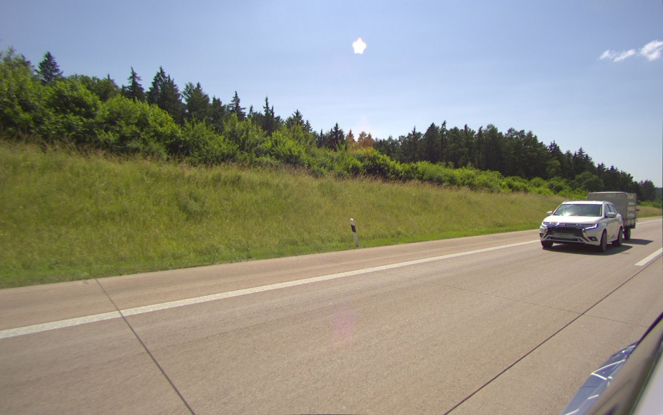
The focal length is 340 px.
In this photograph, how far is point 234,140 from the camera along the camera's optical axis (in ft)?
73.3

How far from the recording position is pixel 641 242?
13580 mm

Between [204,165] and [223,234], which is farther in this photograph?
[204,165]

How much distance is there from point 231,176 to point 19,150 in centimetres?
777

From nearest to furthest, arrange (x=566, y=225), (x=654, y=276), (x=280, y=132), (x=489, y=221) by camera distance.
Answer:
(x=654, y=276) < (x=566, y=225) < (x=489, y=221) < (x=280, y=132)

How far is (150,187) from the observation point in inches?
534

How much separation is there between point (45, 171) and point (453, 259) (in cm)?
1380

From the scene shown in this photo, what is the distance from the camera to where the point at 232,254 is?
33.7 feet

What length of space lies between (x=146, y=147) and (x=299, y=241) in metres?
9.73

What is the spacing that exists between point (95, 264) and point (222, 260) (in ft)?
10.4

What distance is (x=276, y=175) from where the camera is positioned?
62.6 ft

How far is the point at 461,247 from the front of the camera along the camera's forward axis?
38.3 feet

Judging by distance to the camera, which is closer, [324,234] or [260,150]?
[324,234]

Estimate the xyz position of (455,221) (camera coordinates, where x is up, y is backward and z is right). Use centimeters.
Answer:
(-112, -2187, 821)

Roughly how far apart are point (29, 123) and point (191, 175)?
699 cm

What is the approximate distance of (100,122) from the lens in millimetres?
16749

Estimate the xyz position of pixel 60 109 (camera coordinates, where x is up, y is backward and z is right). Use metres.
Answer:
(4.11, -15.64, -12.18)

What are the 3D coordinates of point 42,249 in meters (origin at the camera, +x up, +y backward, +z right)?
(-1.11, -8.69, -7.21)

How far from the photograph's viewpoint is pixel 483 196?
31.8 metres

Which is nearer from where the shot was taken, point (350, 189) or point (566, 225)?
point (566, 225)

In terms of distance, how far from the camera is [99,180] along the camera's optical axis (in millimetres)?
12477

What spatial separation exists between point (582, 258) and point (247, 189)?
12868 mm

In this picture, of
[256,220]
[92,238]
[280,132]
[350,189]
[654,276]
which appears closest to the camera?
[654,276]
